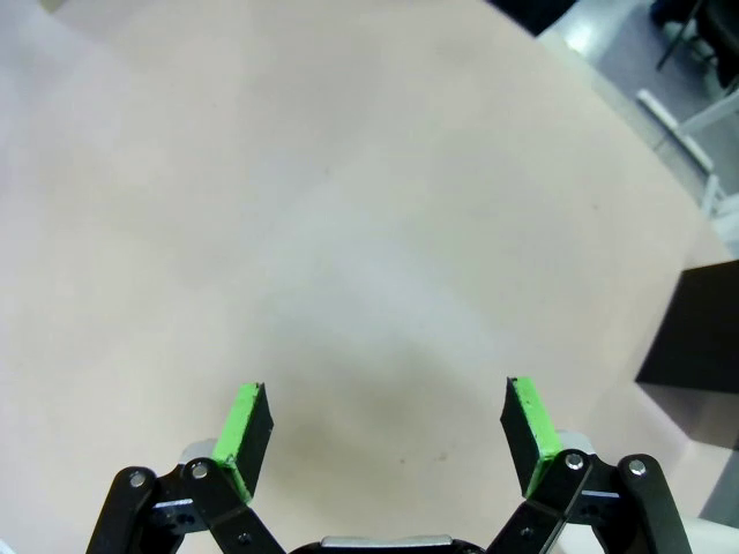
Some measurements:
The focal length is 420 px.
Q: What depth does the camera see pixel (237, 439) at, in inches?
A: Around 4.1 in
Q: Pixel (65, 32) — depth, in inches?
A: Around 9.5 in
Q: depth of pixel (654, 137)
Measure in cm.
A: Around 135.4 cm
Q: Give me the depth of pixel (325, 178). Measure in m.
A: Around 0.260 m
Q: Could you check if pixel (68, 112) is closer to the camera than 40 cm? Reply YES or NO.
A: YES
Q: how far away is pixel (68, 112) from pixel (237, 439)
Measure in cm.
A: Around 28.8 cm
